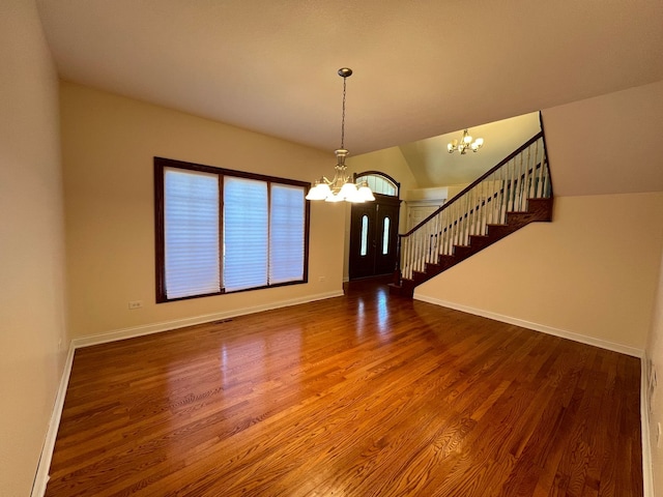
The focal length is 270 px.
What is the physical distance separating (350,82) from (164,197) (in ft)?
8.65

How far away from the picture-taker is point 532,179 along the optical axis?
405cm

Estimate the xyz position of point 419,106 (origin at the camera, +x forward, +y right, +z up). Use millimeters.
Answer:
(3049, 989, 1610)

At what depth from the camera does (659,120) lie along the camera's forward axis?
2.52 metres

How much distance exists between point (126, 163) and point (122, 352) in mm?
2154

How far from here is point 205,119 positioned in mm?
3664

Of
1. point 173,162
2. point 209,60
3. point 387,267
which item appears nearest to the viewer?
point 209,60

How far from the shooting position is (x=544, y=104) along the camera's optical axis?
2.84m

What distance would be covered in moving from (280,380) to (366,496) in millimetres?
1263

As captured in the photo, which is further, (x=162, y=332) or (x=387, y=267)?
(x=387, y=267)

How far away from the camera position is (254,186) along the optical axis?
421 centimetres

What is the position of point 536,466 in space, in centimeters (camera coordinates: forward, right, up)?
(169, 129, -137)

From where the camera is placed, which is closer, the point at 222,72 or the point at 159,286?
the point at 222,72

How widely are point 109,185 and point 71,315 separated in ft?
4.89

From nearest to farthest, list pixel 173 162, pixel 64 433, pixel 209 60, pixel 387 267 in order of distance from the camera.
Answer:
pixel 64 433 → pixel 209 60 → pixel 173 162 → pixel 387 267

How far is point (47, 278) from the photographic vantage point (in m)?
1.88

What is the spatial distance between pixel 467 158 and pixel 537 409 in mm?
6101

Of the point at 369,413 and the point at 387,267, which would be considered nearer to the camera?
the point at 369,413

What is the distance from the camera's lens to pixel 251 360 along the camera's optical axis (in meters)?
2.87

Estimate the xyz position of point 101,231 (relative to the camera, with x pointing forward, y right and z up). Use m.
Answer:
(3.06, -2.62, 0.19)

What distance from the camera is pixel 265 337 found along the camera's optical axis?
11.3ft

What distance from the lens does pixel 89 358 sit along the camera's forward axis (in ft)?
9.17

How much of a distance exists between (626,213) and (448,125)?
8.10 feet
